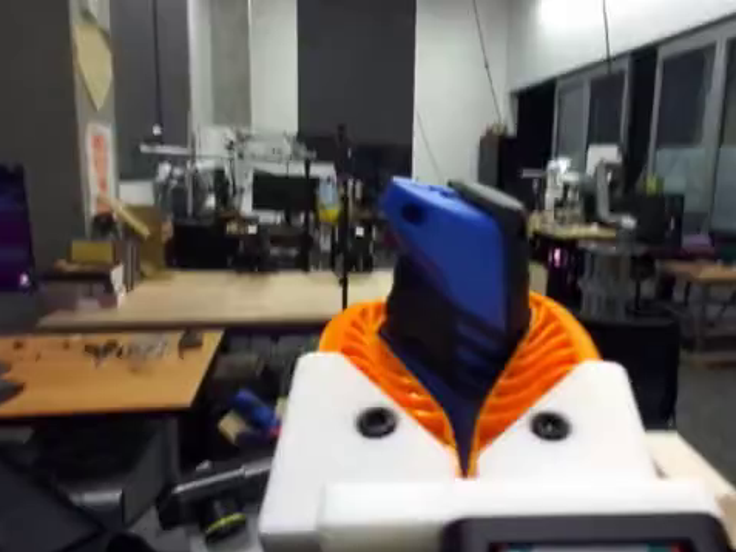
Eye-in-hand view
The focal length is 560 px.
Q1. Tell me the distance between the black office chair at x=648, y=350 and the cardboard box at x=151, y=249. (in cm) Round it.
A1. 266

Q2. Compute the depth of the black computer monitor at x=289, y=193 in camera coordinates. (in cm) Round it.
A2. 499

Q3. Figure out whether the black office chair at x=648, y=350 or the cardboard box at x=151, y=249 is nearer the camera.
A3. black office chair

